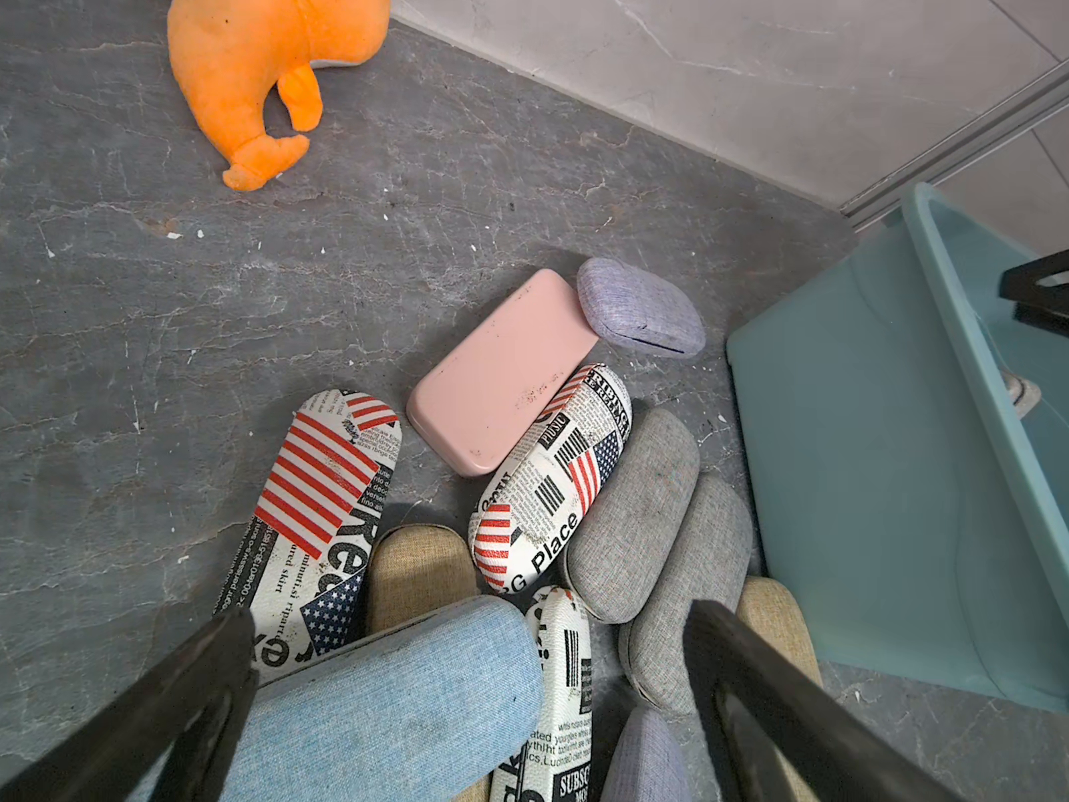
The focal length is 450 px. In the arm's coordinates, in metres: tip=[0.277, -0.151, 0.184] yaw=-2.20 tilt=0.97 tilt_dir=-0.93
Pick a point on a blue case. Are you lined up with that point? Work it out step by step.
Blue case: pixel (387, 707)
Where the gripper would land if it went straight down: (353, 623)
Gap right in the image ≈ 0.008 m
Gap up in the image ≈ -0.026 m
Image right, in the arm's axes = (cos(yaw), sin(yaw)) = (cos(-2.20), sin(-2.20)) = (-0.589, -0.808)
Image up, in the arm's axes = (-sin(yaw), cos(yaw)) = (0.808, -0.589)
Move = gap right × image right + gap up × image up = 0.008 × (-0.589, -0.808) + (-0.026) × (0.808, -0.589) = (-0.026, 0.009) m
Target = tip + move = (0.277, -0.151) + (-0.026, 0.009) = (0.251, -0.142) m
Length of the move = √((-0.026)² + 0.009²) = 0.028 m
Lined up (within 0.02 m)? 0.028 ≥ 0.02, so no
